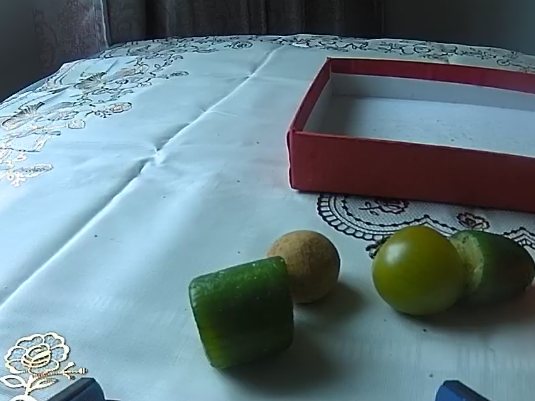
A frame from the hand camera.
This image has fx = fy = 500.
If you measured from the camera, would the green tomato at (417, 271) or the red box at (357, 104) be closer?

The green tomato.

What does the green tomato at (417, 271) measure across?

~3.3 cm.

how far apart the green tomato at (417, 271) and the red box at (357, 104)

~24.9 cm.

